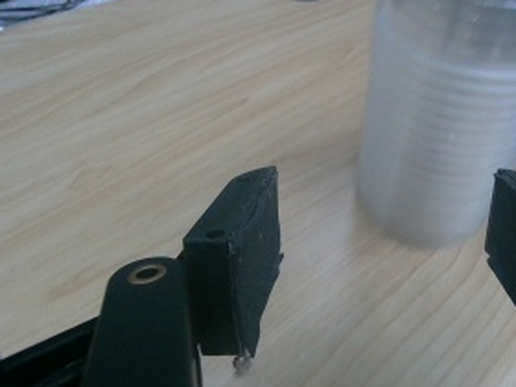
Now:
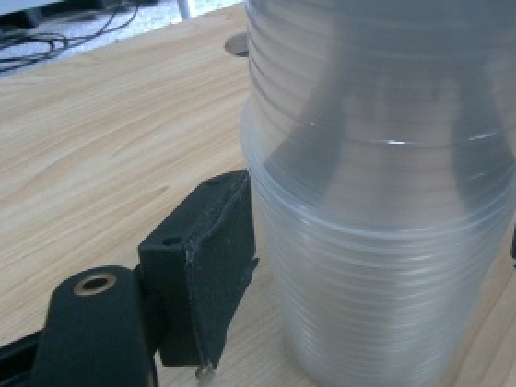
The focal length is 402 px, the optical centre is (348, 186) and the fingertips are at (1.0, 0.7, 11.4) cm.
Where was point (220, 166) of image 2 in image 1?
[292, 84]
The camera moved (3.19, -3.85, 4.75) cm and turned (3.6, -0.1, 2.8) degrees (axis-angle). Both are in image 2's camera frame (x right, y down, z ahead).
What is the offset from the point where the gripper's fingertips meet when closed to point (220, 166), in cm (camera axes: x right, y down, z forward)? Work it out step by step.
In image 1: (292, 84)
Lens distortion: small
Without the rotation = (292, 84) rotated by (-3.6, 0.1, -2.8) degrees = (289, 113)
Parallax in x = 289 − 220 = 69 px
Pixels from centre = 289 − 348 = -59 px
Depth = (focal length × move right − pixels from centre × move ahead) ÷ parallax = (402 × 3.19 − (-59) × 4.75) ÷ 69 = (1282.38 − (-280.25)) ÷ 69 = 1562.63 ÷ 69 = 22.6 cm
Right of the camera = (x − centre x) × depth ÷ focal length = (220 − 348) × 22.6 ÷ 402 = -7.2 cm
Down from the camera = (y − centre y) × depth ÷ focal length = (166 − 186) × 22.6 ÷ 402 = -1.1 cm
From the fingertips = (right, down, depth) − fingertips = (-7.2, -1.1, 22.6) − (1.0, 0.7, 11.4) = (-8.2, -1.8, 11.2) cm
Would the fingertips close on that exact spot? no
